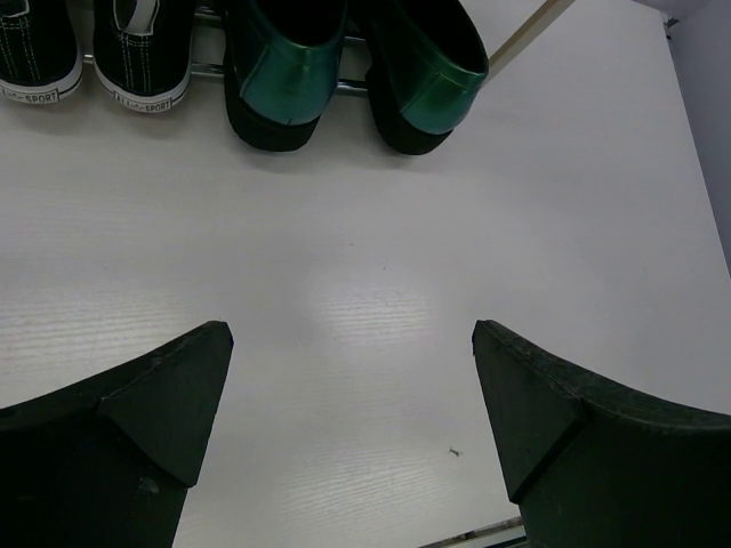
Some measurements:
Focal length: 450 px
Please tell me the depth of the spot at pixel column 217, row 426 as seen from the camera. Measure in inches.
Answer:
13.4 inches
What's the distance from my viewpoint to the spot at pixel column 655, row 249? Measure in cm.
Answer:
60.5 centimetres
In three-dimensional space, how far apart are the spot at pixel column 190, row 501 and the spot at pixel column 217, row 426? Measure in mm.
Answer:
54 millimetres
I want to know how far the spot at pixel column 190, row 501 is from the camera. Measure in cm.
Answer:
32.2 centimetres
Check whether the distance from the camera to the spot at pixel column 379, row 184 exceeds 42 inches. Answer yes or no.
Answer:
no
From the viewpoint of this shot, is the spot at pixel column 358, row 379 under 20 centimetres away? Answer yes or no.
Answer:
no
